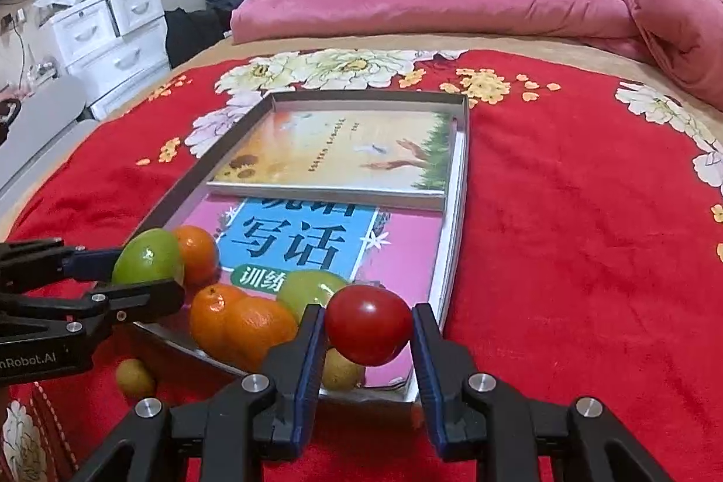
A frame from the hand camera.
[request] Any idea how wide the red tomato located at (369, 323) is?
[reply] 2.8 cm
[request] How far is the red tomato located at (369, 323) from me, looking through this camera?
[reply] 10.5 cm
